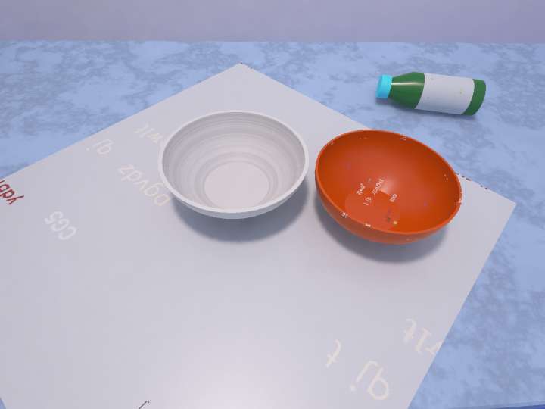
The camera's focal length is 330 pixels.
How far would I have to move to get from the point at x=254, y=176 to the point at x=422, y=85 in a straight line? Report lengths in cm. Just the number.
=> 26.1
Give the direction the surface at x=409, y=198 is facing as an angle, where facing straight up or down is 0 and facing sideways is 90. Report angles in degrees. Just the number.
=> 36
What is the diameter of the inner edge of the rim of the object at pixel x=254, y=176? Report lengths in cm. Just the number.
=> 13.7
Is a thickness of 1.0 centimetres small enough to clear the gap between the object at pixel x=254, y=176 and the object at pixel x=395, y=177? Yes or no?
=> no
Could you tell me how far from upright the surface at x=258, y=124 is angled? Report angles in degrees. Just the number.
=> 25
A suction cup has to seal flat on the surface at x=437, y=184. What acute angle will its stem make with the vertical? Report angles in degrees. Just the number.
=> 64
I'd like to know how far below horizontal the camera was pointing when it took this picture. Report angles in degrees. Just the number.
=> 51
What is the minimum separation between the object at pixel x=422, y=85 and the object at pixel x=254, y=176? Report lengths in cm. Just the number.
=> 17.9
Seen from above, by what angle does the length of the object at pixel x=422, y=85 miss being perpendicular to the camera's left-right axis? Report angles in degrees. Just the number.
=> 83
